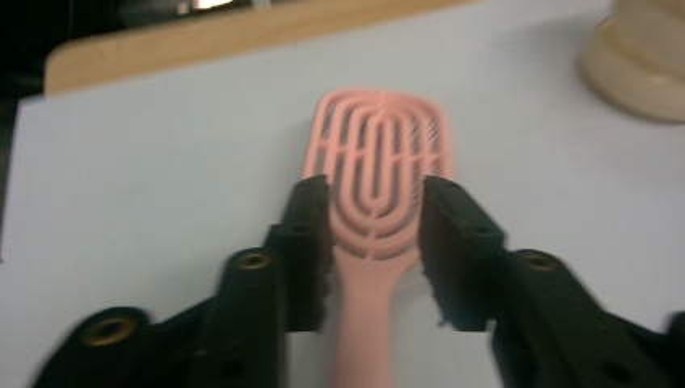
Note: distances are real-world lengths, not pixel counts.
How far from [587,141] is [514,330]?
219mm

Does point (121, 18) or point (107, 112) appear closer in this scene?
point (107, 112)

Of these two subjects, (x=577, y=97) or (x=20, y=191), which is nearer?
(x=20, y=191)

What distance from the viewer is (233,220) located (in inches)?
7.61

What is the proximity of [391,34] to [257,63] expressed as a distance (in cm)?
11.3

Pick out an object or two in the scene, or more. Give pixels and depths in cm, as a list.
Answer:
- hairbrush (380, 152): 18.0 cm

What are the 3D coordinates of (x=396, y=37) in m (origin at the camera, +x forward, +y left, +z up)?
(0.287, -0.046, 0.128)

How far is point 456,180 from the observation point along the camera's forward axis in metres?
0.210

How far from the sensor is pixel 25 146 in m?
0.220

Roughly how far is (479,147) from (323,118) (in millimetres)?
104

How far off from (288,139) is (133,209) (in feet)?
0.323

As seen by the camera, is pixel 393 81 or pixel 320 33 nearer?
pixel 393 81

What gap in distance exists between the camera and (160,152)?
219 millimetres

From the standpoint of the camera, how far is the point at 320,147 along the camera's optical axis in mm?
176

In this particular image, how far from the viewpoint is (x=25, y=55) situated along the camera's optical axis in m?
0.990

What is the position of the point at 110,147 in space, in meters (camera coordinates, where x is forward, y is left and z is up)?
(0.221, 0.146, 0.029)

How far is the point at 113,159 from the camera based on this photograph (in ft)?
0.706

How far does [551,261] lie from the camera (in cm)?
7.0
